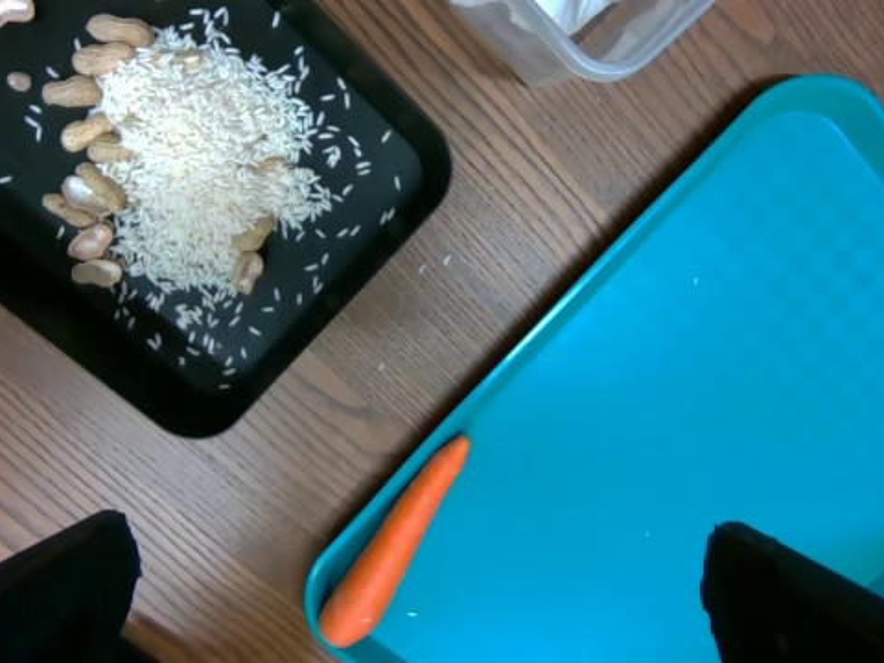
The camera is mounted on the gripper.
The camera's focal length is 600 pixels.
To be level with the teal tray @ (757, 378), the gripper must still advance 22.4 cm.
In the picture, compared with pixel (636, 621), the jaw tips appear higher.
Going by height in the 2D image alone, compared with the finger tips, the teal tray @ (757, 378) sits higher.
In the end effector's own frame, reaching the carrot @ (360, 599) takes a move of 3.3 cm left, 19.8 cm down and 15.5 cm forward.
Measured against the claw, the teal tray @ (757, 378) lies right.
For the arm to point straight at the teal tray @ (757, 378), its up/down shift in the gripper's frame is 10.1 cm down.
